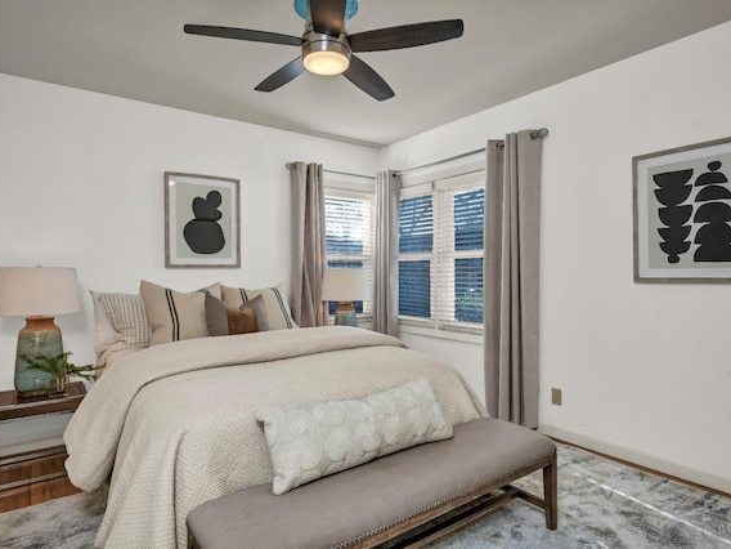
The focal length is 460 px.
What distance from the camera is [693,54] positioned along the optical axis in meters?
2.58

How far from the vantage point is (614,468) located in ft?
8.99

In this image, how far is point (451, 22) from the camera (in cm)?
181

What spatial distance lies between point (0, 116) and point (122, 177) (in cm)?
77

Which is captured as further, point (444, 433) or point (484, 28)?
point (484, 28)

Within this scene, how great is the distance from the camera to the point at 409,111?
3.67 m

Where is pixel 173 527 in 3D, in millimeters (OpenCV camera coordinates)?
(-616, 809, 1457)

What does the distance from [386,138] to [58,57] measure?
2689 mm

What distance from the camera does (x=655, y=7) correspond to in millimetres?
2256

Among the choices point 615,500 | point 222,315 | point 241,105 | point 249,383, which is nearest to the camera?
point 249,383

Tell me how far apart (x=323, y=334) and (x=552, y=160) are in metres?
2.02

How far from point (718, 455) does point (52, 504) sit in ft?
11.3

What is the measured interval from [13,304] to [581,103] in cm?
365

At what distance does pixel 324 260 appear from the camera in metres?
4.19

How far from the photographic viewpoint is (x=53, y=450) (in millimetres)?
2970

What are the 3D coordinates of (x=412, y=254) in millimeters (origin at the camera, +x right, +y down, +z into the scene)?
(452, -193, 4481)

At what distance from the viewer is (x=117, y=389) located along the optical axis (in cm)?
207

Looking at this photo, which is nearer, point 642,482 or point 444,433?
point 444,433

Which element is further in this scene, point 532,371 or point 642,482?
point 532,371

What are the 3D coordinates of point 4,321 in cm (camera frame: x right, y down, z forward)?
(-230, 30, 287)

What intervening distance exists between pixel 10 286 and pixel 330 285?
223cm

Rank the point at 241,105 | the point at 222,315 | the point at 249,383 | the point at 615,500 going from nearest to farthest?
the point at 249,383, the point at 615,500, the point at 222,315, the point at 241,105

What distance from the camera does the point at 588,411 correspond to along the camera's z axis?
3055 mm
